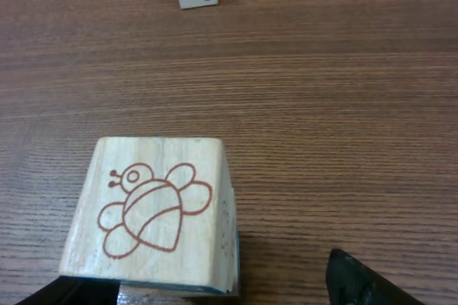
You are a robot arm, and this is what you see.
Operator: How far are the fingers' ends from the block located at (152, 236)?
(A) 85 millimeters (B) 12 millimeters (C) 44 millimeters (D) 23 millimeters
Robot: C
